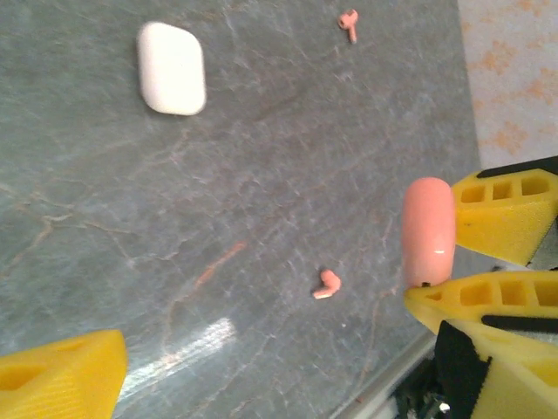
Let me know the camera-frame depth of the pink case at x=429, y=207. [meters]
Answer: 0.140 meters
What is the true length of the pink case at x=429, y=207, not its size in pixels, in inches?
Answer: 1.8 inches
